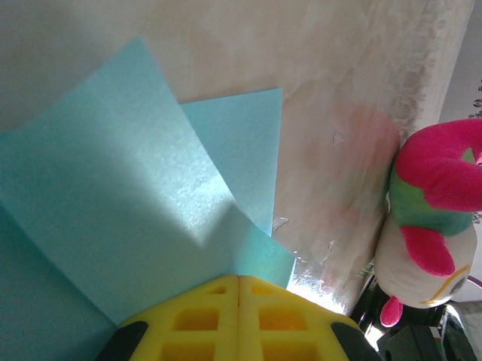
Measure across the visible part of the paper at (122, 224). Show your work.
True span ≈ 3.8 cm
Endpoints: (59, 268), (211, 162)
Span in the image = √((211 - 59)² + (268 - 162)²) = 185 px
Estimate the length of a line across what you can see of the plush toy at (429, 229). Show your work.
True span ≈ 17.5 cm
Endpoints: (415, 306), (450, 122)
Span in the image = √((450 - 415)² + (306 - 122)²) = 187 px
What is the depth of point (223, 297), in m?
0.07
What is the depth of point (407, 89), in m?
0.23
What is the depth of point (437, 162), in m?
0.22
